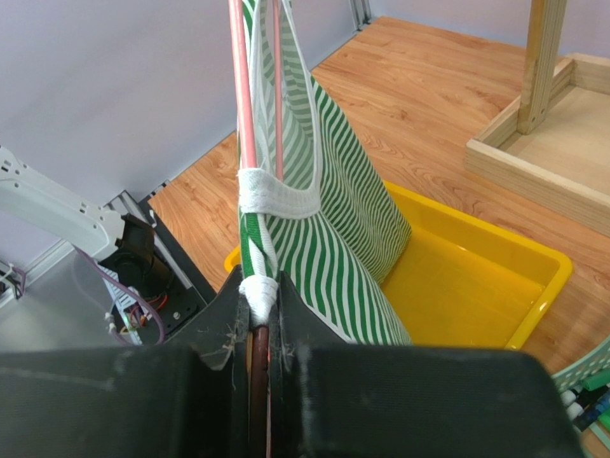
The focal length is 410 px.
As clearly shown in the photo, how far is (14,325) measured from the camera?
754 mm

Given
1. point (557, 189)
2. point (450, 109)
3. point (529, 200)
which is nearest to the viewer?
point (557, 189)

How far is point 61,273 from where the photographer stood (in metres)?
0.805

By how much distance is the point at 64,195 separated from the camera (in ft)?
1.682

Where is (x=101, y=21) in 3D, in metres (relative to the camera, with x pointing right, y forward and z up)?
(-0.368, 0.703, 0.376)

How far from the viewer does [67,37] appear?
68.1 cm

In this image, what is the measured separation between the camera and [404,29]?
3.075 feet

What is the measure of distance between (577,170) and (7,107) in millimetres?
921

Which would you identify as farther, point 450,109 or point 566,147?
point 450,109

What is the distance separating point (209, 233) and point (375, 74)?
1.575ft

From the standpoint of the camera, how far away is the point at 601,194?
1.693 ft

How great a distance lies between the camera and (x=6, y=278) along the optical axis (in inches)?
31.31

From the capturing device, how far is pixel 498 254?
1.762 feet

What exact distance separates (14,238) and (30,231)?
0.033m

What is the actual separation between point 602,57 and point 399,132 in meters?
0.300

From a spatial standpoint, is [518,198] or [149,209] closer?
[518,198]

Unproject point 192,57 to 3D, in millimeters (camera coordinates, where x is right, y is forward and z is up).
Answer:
(-238, 841, 362)

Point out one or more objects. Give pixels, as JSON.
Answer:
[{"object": "striped cloth", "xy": [332, 239]}]
